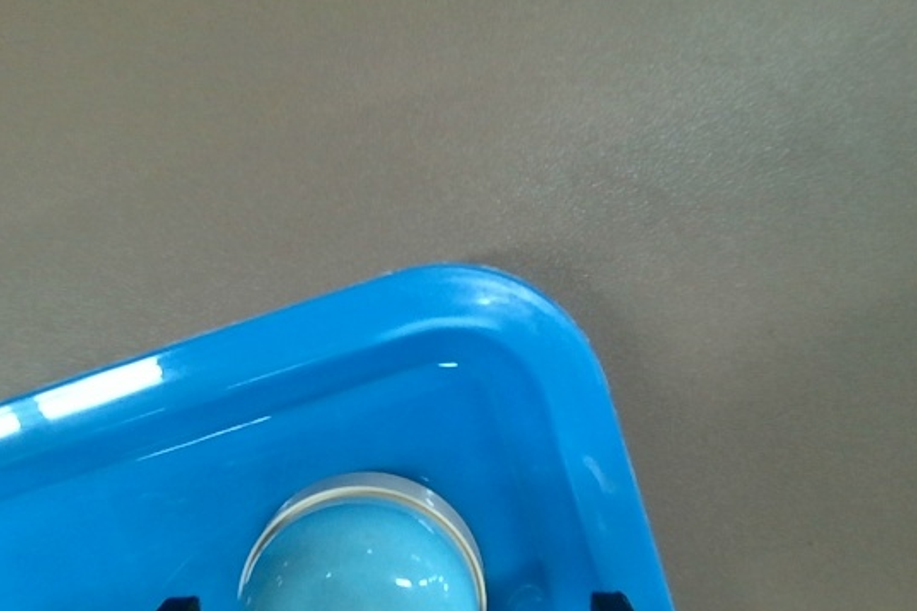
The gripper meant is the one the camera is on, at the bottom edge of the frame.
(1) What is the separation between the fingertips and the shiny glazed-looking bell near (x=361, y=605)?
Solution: Roughly 0.021 m.
